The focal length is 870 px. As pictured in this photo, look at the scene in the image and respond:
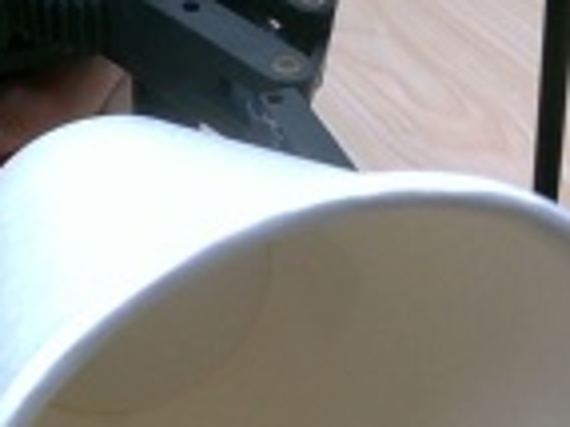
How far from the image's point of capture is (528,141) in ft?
1.09

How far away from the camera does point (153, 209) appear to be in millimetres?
65

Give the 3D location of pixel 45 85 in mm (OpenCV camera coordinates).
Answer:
(-51, -27, 184)

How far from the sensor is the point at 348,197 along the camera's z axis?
5.8 cm

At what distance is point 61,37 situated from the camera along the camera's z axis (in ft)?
0.58

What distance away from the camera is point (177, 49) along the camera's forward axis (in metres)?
0.17

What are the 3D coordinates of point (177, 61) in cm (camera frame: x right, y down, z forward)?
(-2.1, -2.8, 16.6)

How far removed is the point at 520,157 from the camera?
0.32 metres

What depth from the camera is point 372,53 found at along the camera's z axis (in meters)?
0.40

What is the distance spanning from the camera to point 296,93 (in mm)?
153

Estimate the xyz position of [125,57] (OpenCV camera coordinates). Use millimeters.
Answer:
(-32, -31, 176)

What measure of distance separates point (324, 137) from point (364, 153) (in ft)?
0.63

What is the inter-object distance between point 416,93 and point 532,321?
0.29 meters

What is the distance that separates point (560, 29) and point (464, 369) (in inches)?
5.34

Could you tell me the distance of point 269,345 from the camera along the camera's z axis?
5.18 inches
